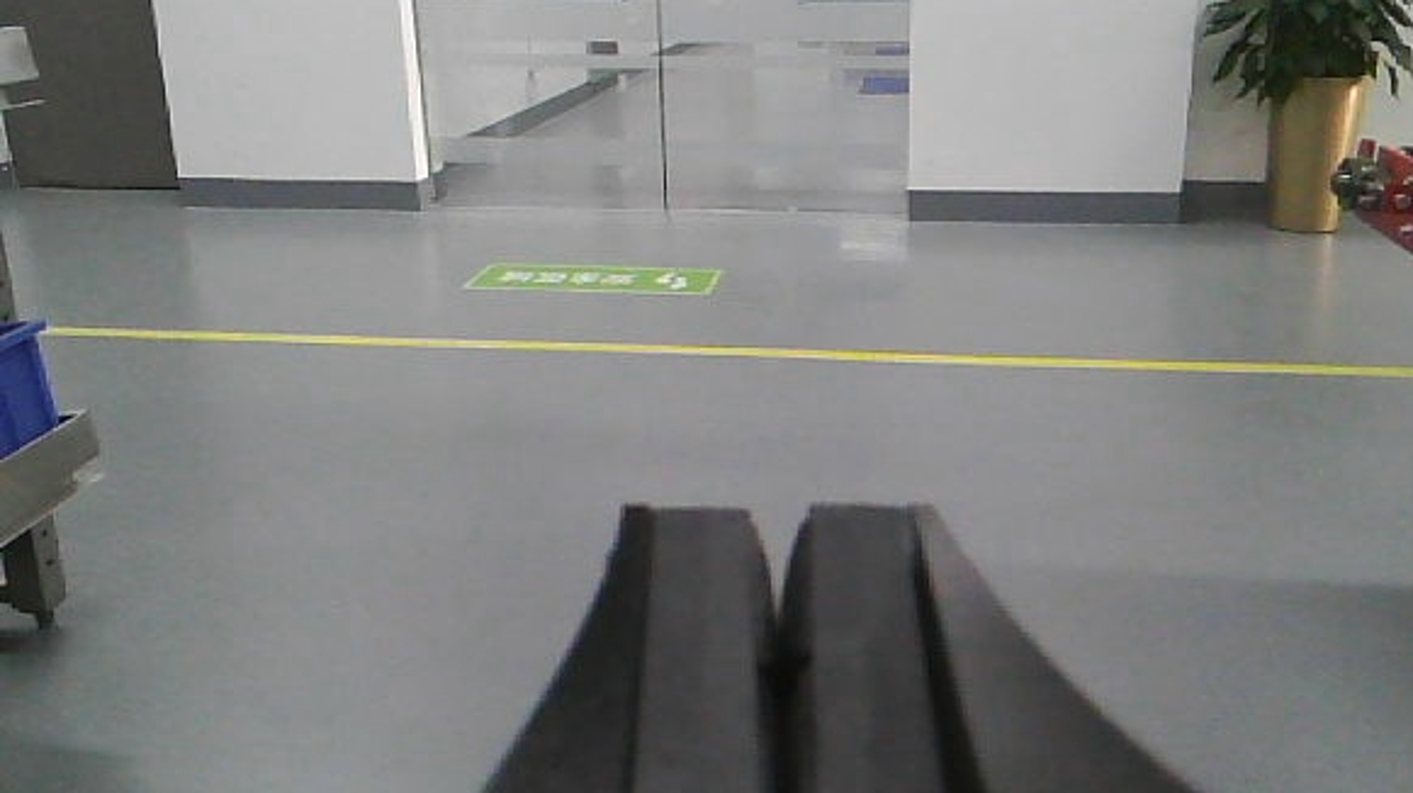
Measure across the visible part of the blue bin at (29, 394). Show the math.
Actual size ≈ 15.7 cm
Endpoints: (29, 322), (29, 441)
Size in pixels = 441 - 322 = 119 px
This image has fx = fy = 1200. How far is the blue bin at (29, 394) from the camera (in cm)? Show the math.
Distance from the camera = focal length * actual size / size in pixels = 1200 * 15.7 / 119 = 158.3 cm
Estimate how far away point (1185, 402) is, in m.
2.64
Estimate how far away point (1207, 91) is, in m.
4.22
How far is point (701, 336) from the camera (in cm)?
309.8
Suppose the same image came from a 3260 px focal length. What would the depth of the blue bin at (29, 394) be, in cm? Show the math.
Distance from the camera = focal length * actual size / size in pixels = 3260 * 15.7 / 119 = 430.1 cm
